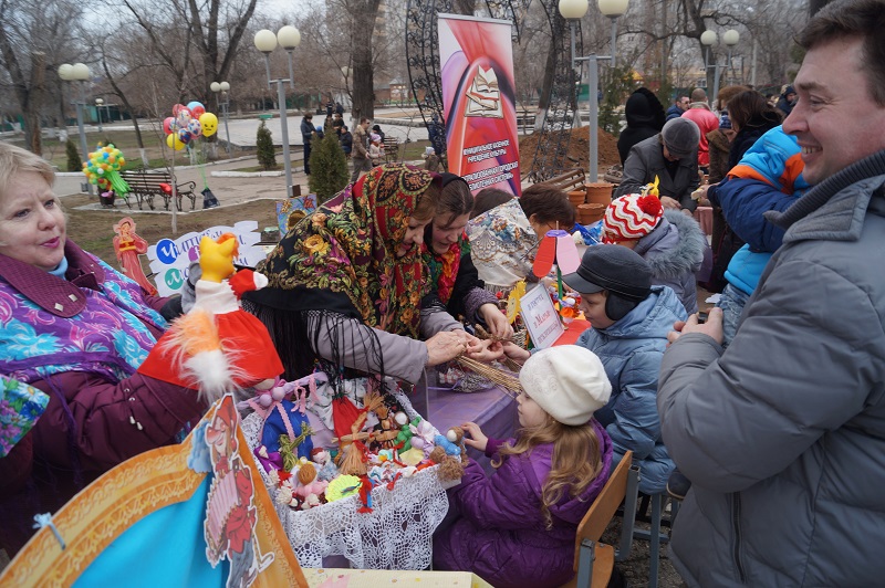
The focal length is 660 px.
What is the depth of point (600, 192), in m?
7.67
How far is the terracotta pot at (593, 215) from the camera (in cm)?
685.2
